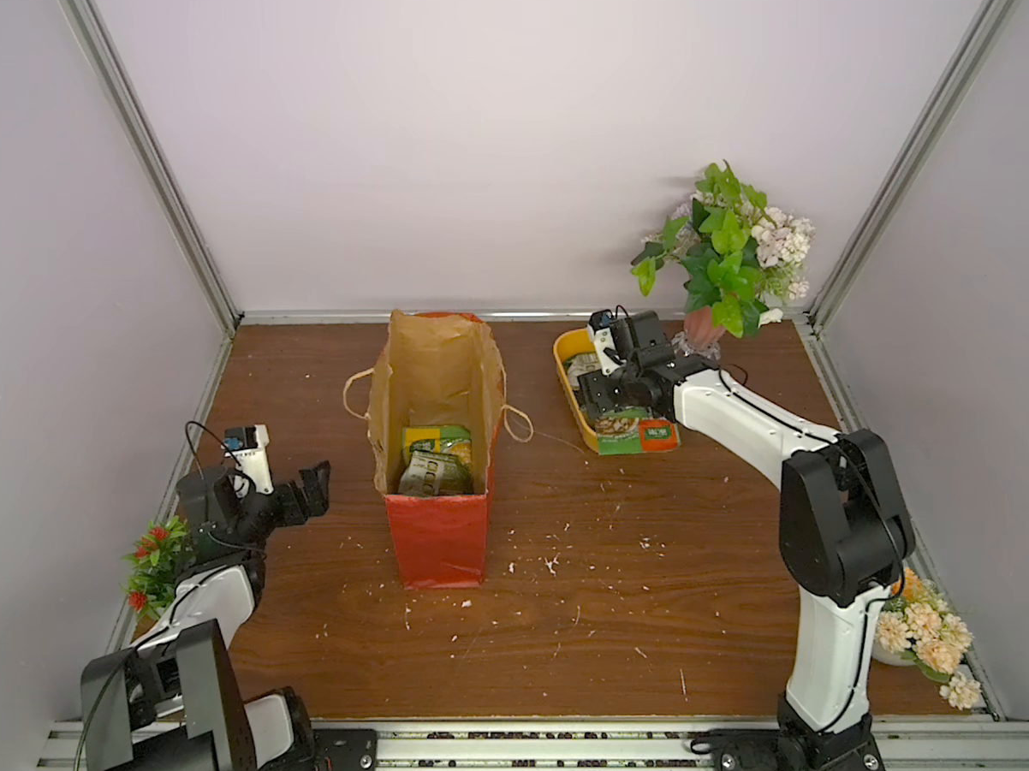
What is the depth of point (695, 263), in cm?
91.0
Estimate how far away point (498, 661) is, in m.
0.831
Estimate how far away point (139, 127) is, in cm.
93.4
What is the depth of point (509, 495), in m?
0.994
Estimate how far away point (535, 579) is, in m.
0.900
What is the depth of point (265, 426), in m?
0.827
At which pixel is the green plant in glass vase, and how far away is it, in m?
(728, 241), 0.888 m
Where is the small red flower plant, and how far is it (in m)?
(162, 554), 0.757 m
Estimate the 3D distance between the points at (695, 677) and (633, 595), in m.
0.126
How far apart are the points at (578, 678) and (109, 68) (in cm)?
105.1
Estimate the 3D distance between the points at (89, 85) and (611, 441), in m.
0.910
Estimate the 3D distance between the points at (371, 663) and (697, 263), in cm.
72.2
